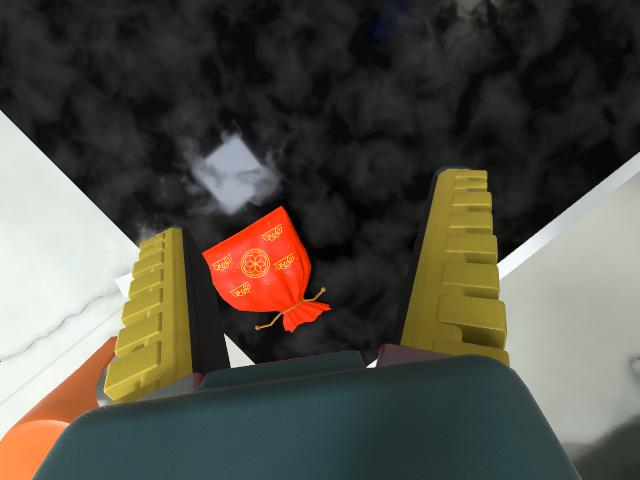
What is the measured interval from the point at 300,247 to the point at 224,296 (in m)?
0.116

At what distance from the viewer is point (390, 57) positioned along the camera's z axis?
14.55 inches

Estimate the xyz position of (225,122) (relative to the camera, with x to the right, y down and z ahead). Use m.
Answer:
(-0.115, -0.144, 0.376)

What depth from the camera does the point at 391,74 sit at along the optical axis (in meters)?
0.373

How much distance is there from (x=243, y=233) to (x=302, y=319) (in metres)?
0.138

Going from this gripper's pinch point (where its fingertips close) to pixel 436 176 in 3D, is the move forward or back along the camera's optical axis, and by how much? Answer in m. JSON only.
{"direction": "back", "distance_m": 0.018}

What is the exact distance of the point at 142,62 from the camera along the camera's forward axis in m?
0.362

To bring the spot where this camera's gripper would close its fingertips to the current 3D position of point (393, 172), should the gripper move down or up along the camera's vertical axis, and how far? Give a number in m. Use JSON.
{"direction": "up", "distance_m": 0.079}

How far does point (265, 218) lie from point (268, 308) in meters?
0.117

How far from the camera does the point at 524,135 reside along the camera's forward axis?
391 mm

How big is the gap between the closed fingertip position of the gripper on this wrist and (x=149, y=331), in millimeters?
78

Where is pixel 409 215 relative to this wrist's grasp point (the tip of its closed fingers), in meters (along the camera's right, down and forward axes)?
(0.121, -0.025, 0.264)

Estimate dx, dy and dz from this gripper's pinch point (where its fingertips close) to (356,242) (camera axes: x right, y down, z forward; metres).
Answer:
(0.052, 0.011, 0.268)

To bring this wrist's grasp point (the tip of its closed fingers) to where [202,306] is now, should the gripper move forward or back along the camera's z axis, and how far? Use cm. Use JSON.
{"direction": "back", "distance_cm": 4.1}

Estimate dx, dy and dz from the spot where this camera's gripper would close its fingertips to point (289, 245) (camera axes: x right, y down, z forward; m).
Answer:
(-0.034, 0.014, 0.243)

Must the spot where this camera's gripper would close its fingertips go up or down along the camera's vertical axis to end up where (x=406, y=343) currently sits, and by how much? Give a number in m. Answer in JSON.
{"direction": "down", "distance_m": 0.029}

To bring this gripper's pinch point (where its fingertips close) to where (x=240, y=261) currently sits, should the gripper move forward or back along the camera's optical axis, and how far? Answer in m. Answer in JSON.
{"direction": "forward", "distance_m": 0.241}

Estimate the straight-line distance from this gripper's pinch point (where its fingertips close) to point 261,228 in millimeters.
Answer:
251

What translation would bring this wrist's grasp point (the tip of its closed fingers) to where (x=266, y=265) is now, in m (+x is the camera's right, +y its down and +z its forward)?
(-0.063, 0.039, 0.243)

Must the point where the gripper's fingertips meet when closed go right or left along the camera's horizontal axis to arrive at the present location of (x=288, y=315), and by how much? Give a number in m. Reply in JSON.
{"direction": "left", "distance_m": 0.038}
